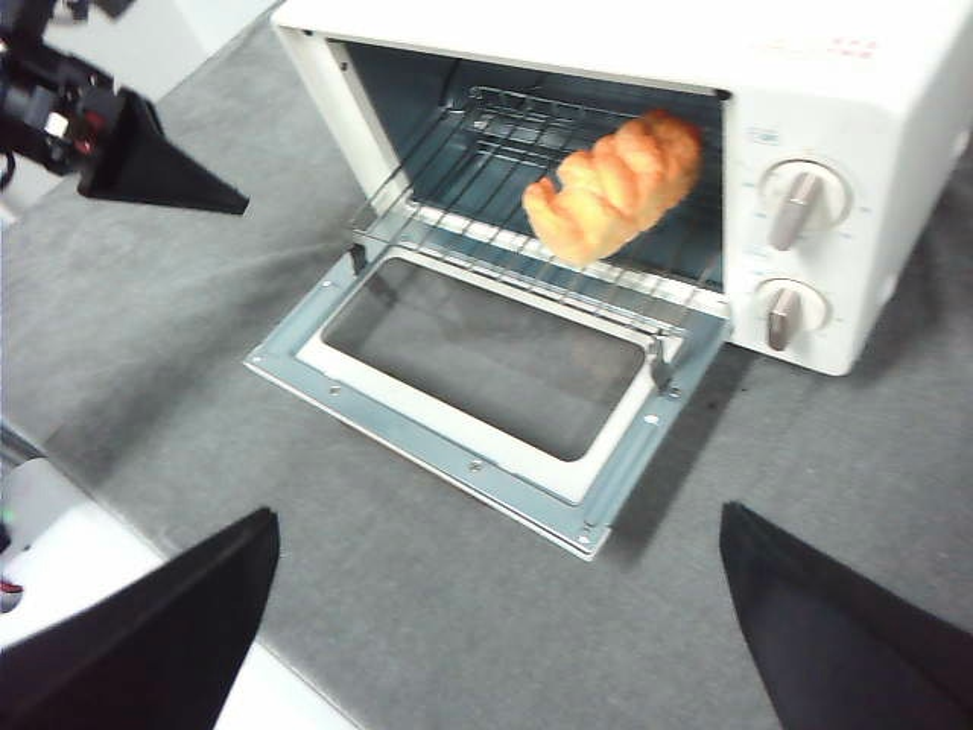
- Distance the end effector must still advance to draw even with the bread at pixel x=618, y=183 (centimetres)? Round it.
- ~28 centimeters
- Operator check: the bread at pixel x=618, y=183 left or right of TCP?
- right
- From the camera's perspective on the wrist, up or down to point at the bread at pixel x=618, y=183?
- up
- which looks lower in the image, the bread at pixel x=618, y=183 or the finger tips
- the finger tips
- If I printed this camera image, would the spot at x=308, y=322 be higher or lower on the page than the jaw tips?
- higher
